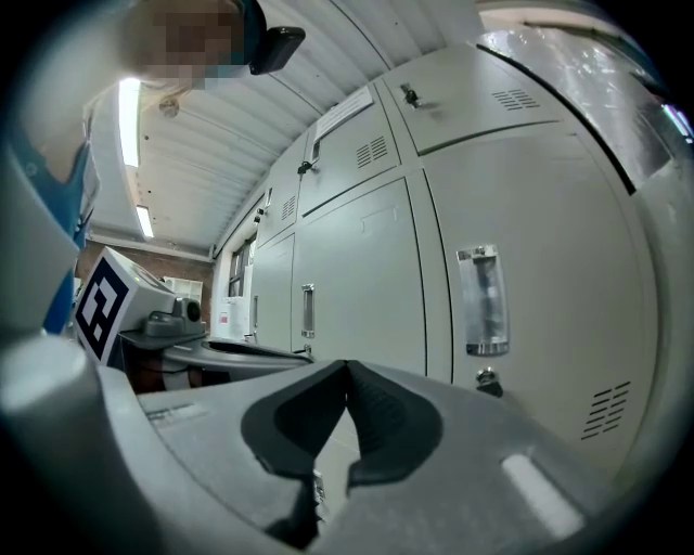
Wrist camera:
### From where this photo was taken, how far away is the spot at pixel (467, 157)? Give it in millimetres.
169 millimetres.

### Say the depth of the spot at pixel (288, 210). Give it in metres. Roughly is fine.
0.45 metres.

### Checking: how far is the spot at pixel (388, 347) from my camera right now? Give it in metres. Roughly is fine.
0.21 metres.

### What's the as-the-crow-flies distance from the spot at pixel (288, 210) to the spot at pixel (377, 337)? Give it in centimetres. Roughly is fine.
43 centimetres.

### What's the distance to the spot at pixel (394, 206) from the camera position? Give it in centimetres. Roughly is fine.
24 centimetres.

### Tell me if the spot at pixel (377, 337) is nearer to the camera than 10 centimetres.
No.

